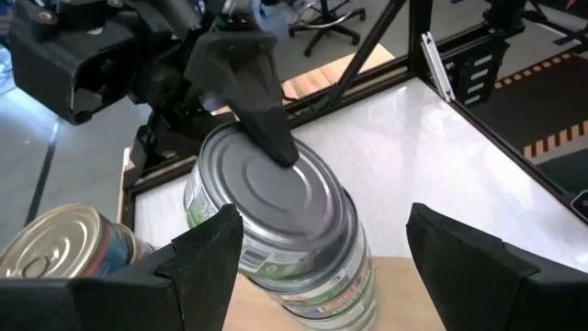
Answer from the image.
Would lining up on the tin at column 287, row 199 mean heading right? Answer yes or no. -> No.
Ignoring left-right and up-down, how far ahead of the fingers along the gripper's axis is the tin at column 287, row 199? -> 2 inches more.
